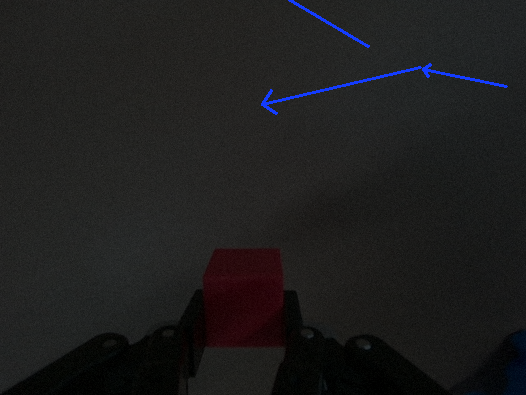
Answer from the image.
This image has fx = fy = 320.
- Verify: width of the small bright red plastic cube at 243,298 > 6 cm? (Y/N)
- N
